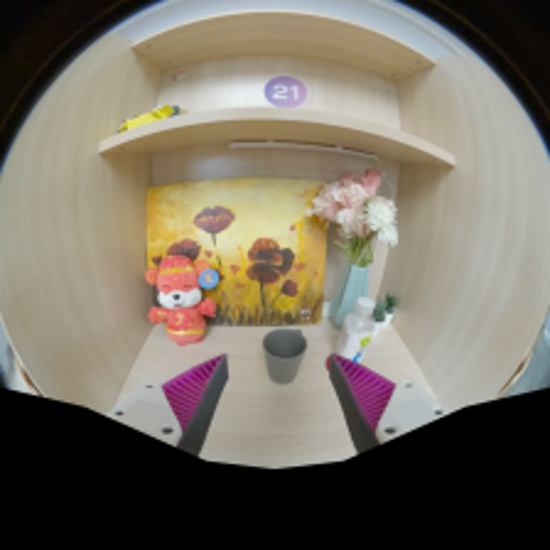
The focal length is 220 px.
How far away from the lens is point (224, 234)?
53.6 centimetres

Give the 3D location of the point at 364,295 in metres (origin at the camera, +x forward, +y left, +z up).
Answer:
(0.531, -0.234, -0.057)

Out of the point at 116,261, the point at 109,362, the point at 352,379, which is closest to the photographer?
the point at 352,379

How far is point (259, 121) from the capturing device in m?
0.28

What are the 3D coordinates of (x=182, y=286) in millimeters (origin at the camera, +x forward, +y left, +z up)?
(468, 216, -27)

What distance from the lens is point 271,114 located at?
26.2cm

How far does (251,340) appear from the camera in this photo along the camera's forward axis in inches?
21.97

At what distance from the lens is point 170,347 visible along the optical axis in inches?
19.94

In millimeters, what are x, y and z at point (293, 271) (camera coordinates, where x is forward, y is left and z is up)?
(565, -47, 8)

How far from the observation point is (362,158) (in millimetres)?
517

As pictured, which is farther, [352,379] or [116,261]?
[116,261]

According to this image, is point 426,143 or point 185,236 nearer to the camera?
point 426,143

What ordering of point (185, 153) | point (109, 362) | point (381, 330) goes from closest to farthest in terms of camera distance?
point (109, 362) < point (185, 153) < point (381, 330)

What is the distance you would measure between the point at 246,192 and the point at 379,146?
343 mm

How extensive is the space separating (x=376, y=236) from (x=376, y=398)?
62.8cm

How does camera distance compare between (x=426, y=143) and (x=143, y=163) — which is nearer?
(x=426, y=143)

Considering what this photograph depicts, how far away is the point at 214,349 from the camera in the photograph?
0.52 meters

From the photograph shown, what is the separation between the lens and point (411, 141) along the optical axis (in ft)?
0.89

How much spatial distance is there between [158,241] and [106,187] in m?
0.24

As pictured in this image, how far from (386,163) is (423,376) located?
0.61 m

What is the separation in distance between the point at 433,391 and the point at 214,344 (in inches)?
23.13

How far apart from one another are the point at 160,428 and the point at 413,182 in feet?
2.20

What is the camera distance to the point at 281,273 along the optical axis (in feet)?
1.85
